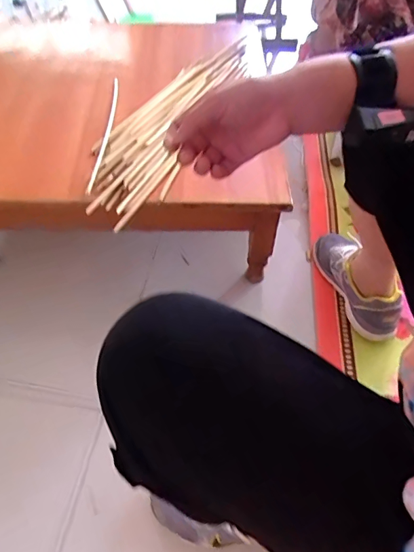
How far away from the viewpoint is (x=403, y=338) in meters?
0.814

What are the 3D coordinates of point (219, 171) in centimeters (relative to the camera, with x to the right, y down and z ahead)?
(1.3, -10.6, 44.8)

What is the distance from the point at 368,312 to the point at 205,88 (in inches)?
21.10

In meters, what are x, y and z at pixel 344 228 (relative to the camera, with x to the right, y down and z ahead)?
(0.310, -0.108, 1.000)

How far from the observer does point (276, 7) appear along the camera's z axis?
1564 mm

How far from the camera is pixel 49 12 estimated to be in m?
1.536

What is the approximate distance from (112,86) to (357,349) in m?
0.730

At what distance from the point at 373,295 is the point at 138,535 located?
522 millimetres

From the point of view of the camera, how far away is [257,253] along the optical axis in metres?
0.833

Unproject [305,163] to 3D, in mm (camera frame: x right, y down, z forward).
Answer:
(226, -258, 1015)

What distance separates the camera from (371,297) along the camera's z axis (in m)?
0.766

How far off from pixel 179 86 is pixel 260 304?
19.46 inches

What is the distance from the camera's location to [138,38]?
998mm

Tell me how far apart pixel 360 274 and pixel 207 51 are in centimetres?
77.6

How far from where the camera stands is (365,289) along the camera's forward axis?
2.515 feet

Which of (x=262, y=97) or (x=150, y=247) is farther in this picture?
(x=150, y=247)

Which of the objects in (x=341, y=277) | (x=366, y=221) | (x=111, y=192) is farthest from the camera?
(x=341, y=277)

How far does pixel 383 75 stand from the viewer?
15.59 inches

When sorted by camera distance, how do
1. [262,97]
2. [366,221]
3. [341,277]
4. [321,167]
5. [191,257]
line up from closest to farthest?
[262,97] < [366,221] < [341,277] < [191,257] < [321,167]

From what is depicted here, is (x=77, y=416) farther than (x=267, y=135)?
Yes

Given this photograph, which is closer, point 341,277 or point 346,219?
point 341,277

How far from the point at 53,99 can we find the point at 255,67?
0.826m

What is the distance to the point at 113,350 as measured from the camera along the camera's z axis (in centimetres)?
32.7
